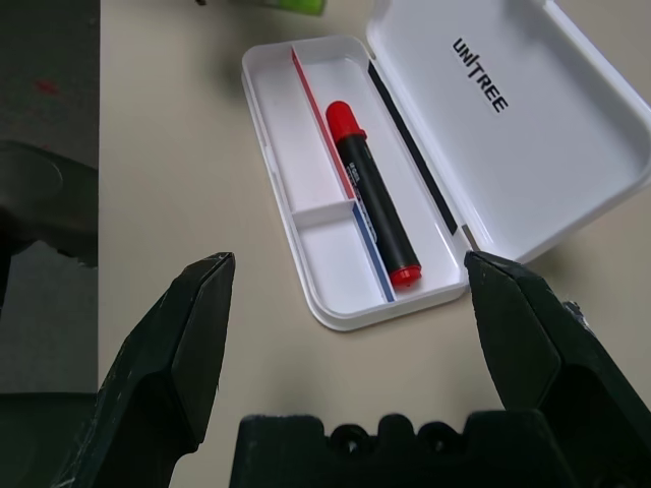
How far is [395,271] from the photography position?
0.20 meters

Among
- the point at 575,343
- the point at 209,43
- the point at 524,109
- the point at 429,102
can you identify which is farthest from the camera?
the point at 209,43

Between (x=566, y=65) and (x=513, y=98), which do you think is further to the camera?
(x=513, y=98)

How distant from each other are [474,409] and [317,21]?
28.4 centimetres

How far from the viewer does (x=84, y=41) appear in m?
1.36

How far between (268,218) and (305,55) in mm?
130

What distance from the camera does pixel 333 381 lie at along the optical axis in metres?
0.18

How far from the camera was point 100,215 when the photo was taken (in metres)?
0.22

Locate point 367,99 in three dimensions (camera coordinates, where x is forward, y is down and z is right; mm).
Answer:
(262, -95, 32)

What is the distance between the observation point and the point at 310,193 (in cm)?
22.7

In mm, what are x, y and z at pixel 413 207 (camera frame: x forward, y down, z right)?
(224, -20, 53)

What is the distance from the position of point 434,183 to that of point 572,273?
89 millimetres

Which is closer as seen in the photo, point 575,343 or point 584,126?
point 575,343

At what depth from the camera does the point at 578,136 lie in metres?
0.16

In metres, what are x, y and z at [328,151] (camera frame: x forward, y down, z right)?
(0.239, -0.054, 0.005)

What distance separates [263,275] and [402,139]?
120 millimetres

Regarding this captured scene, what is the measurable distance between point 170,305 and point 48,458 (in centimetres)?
29.1

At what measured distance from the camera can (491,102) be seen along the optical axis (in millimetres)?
201

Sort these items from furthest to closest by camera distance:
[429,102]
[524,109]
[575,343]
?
[429,102], [524,109], [575,343]

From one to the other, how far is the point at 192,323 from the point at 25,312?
1013 mm

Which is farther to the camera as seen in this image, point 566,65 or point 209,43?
point 209,43

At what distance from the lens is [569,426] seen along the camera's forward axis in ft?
0.25

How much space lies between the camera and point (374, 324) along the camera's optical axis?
0.20 m
